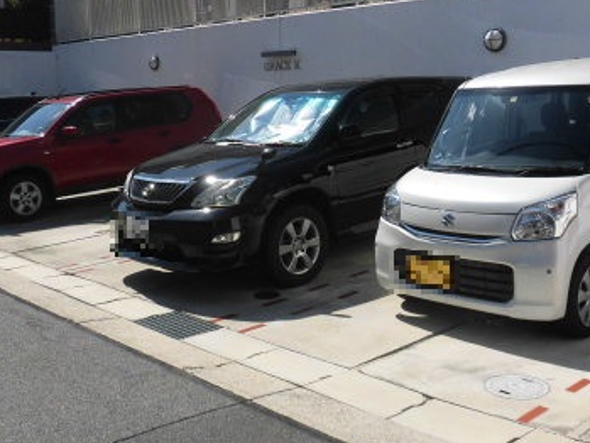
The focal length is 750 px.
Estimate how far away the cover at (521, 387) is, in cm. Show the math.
Edge pixels: (484, 385), (549, 389)
Physical span ≈ 33.7 cm
Apparent span = √((549 - 484)² + (389 - 385)²) = 65 px
Depth = focal length × physical span / apparent span = 750 × 33.7 / 65 = 388.8 cm
